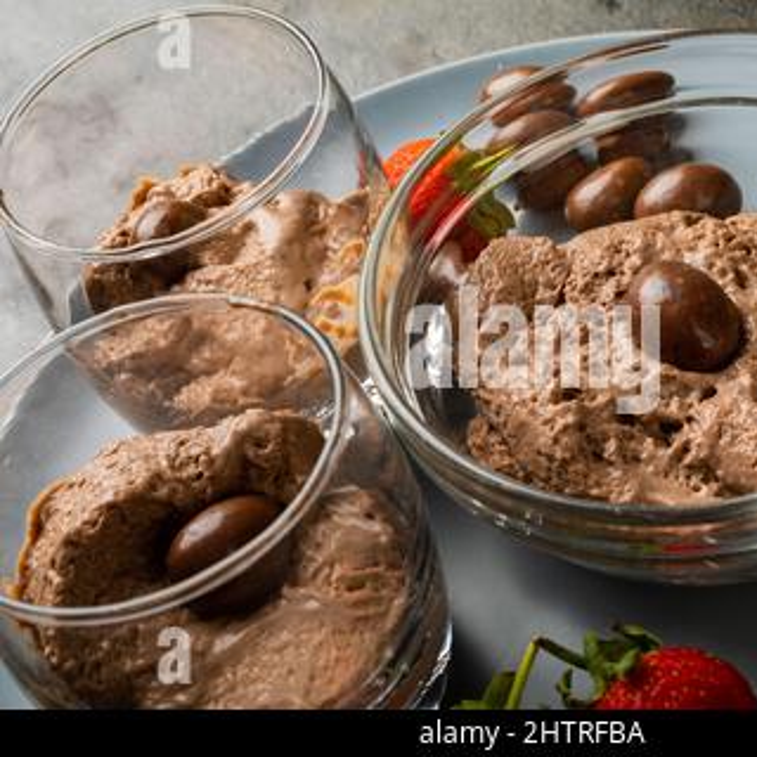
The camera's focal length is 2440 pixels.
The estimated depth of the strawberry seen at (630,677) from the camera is 42 cm.
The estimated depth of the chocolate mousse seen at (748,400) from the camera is 44 cm.
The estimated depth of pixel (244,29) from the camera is 53 cm.
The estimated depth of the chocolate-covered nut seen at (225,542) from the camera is 42 cm.
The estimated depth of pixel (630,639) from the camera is 43 cm.
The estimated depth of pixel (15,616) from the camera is 41 cm.
